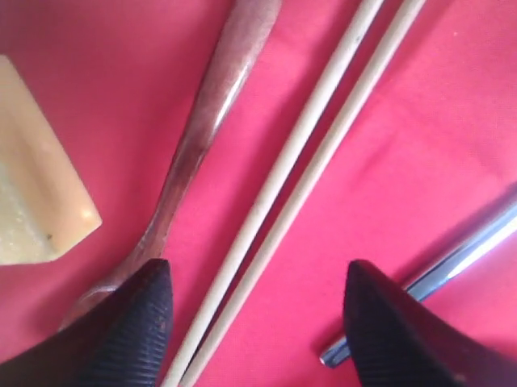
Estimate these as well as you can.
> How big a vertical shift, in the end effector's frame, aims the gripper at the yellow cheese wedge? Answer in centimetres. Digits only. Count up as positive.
1.5
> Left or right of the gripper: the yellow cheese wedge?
left
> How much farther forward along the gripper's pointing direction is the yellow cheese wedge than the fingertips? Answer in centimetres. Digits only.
2.3
